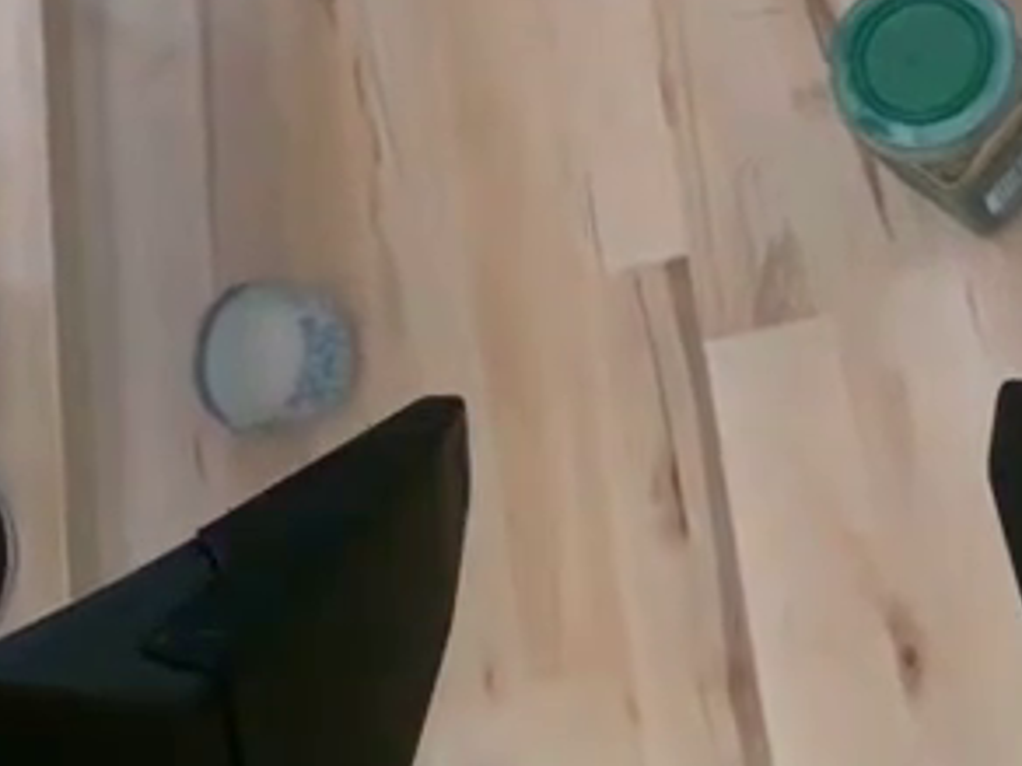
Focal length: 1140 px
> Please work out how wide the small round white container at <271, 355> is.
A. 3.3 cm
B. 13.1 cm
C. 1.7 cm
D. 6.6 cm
D
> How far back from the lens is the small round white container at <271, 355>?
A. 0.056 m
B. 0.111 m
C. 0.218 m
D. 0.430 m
D
